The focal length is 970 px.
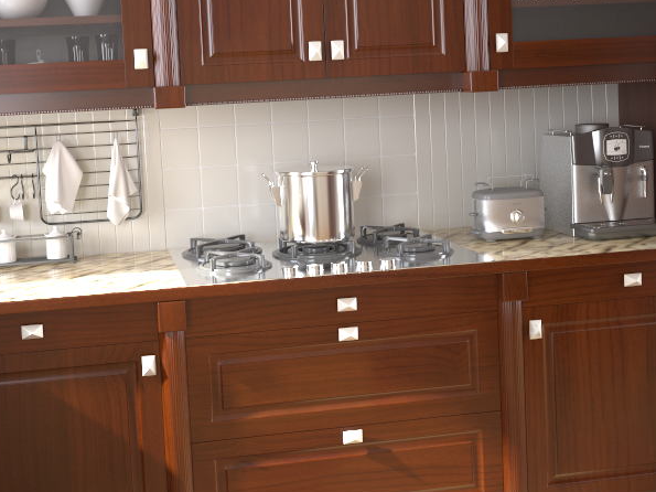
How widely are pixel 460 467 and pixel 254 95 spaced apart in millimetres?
1131

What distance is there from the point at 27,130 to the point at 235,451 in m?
1.13

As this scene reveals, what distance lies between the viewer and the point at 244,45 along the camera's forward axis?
2.51 metres

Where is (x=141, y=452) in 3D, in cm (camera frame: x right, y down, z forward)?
(-47, 52, 249)

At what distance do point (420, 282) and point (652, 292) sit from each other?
66 centimetres

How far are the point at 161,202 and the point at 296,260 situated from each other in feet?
1.75

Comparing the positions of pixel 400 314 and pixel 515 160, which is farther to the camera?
pixel 515 160

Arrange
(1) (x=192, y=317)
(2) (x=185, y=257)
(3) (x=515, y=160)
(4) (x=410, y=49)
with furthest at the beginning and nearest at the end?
1. (3) (x=515, y=160)
2. (2) (x=185, y=257)
3. (4) (x=410, y=49)
4. (1) (x=192, y=317)

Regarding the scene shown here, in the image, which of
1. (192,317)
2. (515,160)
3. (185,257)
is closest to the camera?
(192,317)

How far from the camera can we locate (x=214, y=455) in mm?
2531

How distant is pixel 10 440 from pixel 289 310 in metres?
0.76

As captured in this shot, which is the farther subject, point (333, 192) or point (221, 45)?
point (333, 192)

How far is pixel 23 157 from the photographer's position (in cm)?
286

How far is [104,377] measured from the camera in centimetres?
243

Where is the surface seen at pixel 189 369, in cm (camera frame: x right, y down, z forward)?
(-35, 31, 248)

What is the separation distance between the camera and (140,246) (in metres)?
2.98

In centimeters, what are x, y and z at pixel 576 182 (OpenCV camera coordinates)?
(72, -19, 290)

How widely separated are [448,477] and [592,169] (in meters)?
0.97

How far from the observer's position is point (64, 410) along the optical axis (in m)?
2.42

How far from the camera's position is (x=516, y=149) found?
127 inches

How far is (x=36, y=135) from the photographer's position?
2832mm

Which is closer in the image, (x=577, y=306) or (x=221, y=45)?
(x=221, y=45)

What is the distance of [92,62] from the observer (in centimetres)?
242
